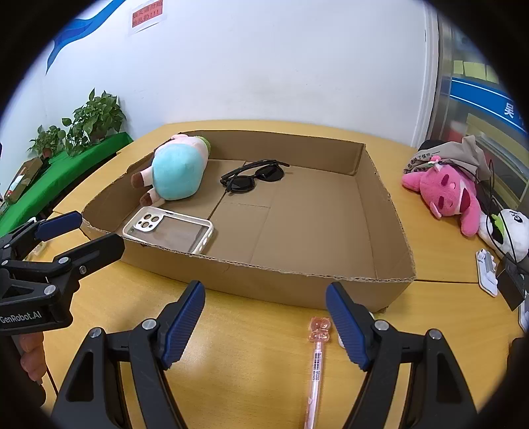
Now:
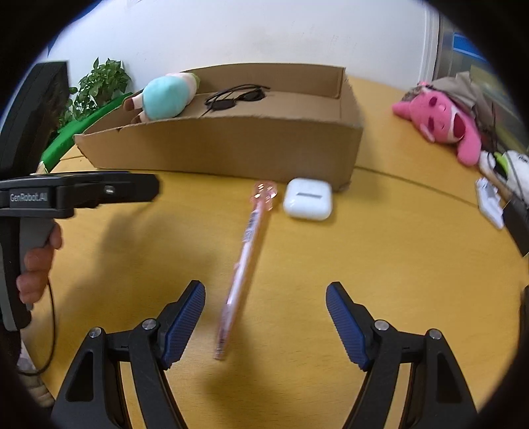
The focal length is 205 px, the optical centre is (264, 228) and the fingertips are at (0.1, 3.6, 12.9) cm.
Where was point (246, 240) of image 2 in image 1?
[315, 380]
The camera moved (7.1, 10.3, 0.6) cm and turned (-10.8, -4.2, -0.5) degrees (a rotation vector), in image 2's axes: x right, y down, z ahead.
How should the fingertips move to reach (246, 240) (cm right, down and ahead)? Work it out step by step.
In image 1: (315, 380)
Lens distortion: too large to triangulate
Depth ≈ 16.2 cm
Right of the camera = (x − centre x) × depth / focal length = (246 − 264) × 16.2 / 205 = -1.4 cm
Down from the camera = (y − centre y) × depth / focal length = (240 − 228) × 16.2 / 205 = 0.9 cm
Offset = (right, down, depth) − fingertips = (-1.4, 0.9, 16.2) − (0.1, 3.6, 12.9) = (-1.5, -2.7, 3.3) cm
Would closing now pinch that exact spot? no
